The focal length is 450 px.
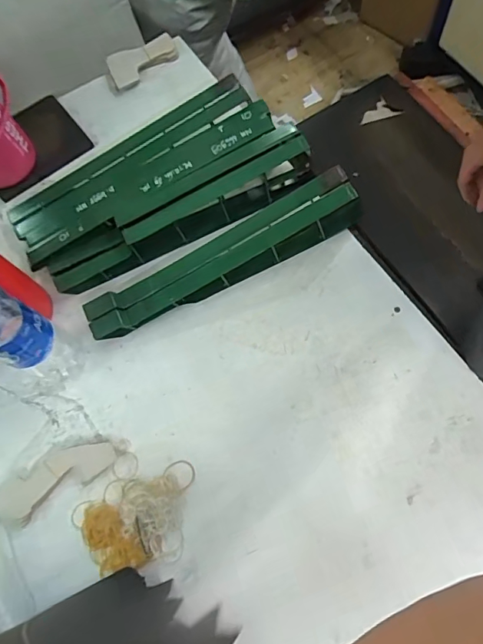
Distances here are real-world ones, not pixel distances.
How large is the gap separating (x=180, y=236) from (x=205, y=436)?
35.9 cm

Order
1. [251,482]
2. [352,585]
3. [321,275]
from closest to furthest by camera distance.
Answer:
[352,585]
[251,482]
[321,275]

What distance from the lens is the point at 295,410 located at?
0.73m

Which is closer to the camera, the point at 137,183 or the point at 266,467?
the point at 266,467

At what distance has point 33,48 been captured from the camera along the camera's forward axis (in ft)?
3.42

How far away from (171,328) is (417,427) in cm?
44.7

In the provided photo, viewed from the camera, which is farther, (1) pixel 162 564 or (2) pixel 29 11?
(2) pixel 29 11

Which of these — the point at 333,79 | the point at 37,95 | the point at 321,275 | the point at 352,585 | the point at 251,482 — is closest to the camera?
the point at 352,585

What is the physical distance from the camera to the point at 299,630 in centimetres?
60.3

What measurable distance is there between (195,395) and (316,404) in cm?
20.0

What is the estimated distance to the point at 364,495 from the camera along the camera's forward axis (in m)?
0.67

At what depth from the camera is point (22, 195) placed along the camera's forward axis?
931mm

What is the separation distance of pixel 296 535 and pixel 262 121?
0.69m

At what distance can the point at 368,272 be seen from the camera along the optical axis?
77.0 cm

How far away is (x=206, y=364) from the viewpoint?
0.77 meters

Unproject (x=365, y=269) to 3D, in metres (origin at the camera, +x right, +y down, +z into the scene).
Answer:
(0.229, -0.090, 0.772)

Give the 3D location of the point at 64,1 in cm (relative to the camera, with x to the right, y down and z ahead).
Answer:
(-34.6, -65.6, 98.5)

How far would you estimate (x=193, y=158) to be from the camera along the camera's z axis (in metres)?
0.80

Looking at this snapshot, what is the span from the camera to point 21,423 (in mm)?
787

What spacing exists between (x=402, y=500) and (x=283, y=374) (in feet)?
0.89

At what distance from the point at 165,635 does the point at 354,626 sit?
0.26 m

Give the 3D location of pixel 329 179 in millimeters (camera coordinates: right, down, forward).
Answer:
(156, -236, 734)

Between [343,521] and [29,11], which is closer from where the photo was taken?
[343,521]
